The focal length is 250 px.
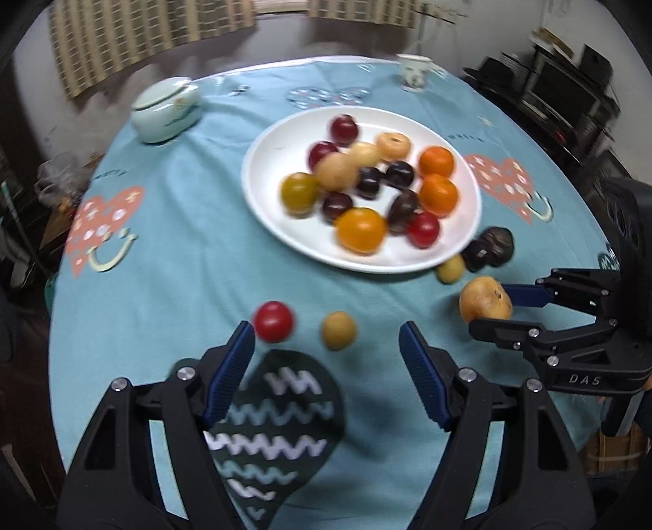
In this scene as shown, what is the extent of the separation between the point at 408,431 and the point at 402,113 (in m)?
0.444

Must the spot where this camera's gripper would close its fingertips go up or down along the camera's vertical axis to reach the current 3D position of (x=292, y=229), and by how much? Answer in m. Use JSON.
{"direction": "up", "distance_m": 0.061}

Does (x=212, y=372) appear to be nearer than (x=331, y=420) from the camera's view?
Yes

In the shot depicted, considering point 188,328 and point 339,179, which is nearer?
point 188,328

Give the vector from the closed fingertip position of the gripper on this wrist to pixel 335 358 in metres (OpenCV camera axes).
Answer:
(0.007, 0.040, 0.047)

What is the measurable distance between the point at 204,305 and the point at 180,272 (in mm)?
43

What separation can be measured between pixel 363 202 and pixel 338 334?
0.457 ft

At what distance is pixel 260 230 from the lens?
23.3cm

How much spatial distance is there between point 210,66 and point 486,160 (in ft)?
3.508

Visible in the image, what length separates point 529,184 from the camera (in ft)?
0.980

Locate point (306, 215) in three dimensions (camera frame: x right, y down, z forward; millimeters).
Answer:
(-19, -41, 236)

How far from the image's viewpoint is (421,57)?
380 millimetres

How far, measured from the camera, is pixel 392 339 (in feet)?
0.610

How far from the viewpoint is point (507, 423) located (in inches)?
2.21

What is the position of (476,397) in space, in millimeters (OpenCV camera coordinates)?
(48, 44, 60)

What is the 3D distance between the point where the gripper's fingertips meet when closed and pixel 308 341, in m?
0.062

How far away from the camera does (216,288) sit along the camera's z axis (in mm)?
200

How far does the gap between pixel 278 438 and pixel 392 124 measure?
372 mm

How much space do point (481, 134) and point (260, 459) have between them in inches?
21.27

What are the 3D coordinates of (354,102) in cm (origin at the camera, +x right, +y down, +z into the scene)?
(5.1, -27.7, 38.2)

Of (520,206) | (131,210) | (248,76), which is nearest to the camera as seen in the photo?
(131,210)

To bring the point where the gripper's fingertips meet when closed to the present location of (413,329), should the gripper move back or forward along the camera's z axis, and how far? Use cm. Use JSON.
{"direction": "back", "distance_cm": 2.8}

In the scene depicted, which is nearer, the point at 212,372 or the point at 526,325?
the point at 212,372

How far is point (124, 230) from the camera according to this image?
0.733ft

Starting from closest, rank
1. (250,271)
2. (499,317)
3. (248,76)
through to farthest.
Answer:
(499,317) < (250,271) < (248,76)

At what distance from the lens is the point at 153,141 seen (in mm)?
310

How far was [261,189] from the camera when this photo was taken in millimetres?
235
